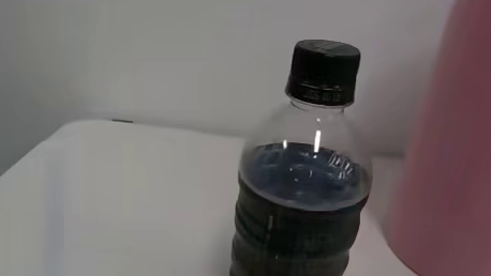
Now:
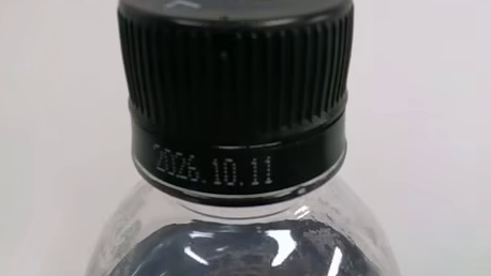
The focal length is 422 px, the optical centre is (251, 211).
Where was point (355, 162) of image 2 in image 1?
out of view
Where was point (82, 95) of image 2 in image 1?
out of view
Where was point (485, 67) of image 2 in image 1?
out of view
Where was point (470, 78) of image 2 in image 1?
out of view
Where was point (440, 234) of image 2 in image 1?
out of view
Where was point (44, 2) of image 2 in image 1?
out of view
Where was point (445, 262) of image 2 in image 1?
out of view
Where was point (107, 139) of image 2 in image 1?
out of view
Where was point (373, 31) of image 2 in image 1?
out of view
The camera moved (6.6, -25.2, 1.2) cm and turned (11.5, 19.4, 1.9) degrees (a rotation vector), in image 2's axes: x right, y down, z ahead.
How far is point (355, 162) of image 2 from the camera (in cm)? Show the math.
Match in image 1: out of view, so can't triangulate
Depth ~ 43.5 cm
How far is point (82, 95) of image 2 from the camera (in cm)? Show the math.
Match in image 1: out of view, so can't triangulate
Depth ~ 36.5 cm
